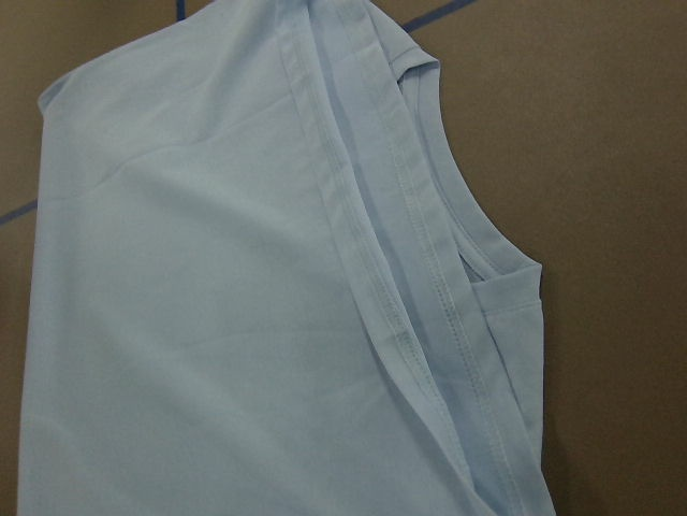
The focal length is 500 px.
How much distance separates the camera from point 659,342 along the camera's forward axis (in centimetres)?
23.6

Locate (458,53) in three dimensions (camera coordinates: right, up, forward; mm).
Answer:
(80, 142, 348)

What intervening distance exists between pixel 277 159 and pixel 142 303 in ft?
0.51

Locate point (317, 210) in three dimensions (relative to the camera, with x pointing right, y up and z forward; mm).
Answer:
(-19, 32, 345)

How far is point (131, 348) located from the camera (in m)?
0.38

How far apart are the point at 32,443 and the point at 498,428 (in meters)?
0.35

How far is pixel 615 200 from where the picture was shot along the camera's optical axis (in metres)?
0.27

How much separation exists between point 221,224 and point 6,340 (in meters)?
0.24

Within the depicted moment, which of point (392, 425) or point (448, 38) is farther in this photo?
point (448, 38)

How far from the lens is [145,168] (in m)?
0.43

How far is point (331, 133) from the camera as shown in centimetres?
35.9

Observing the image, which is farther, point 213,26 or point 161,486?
point 213,26

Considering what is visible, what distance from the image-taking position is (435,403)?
0.27 metres

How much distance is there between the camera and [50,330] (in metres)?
0.42

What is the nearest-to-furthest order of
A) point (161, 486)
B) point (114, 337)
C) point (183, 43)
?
1. point (161, 486)
2. point (114, 337)
3. point (183, 43)

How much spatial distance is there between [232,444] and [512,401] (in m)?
0.17

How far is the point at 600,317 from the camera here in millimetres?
250

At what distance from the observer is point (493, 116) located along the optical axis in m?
0.32

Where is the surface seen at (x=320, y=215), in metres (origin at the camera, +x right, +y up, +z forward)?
(-0.017, 0.028, 0.342)

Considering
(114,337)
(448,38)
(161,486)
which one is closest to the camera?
(161,486)

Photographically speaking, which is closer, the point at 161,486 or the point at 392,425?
the point at 392,425

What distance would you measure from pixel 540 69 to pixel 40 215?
466mm

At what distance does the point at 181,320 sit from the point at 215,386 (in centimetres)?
6.0
